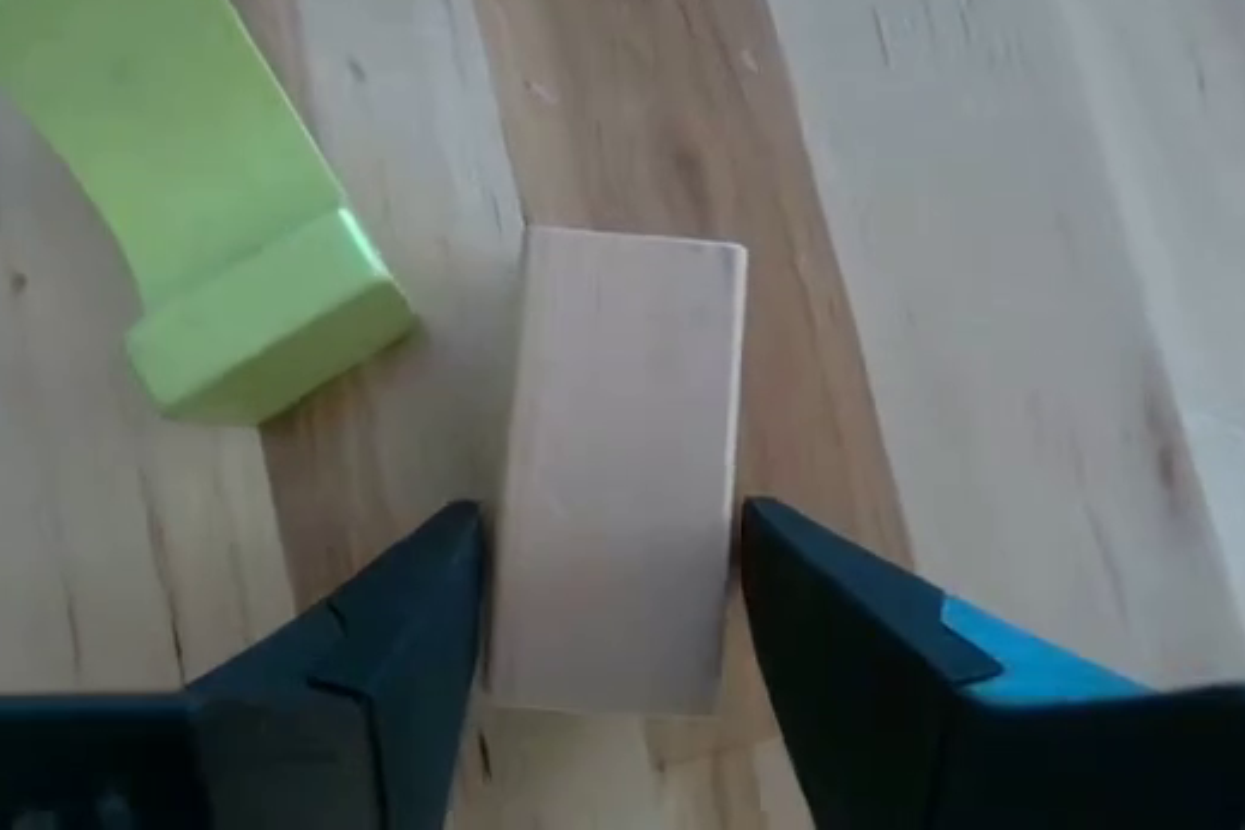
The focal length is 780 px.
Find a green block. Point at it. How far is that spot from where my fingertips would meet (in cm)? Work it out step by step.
Where the fingertips would meet: pixel (619, 534), depth ≈ 10.9 cm
Green block: pixel (111, 46), depth ≈ 9.1 cm
Ahead = object depth - fingertip depth = 9.1 - 10.9 = -1.8 cm
Right of the fingertips ≈ -6.2 cm
Down from the fingertips ≈ -6.1 cm
Distance = sqrt(ahead^2 + right^2 + down^2) = sqrt((-1.8)^2 + (-6.2)^2 + (-6.1)^2) = 8.9 cm
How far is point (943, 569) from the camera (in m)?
0.106
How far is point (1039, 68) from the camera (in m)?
0.111
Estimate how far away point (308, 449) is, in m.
0.107
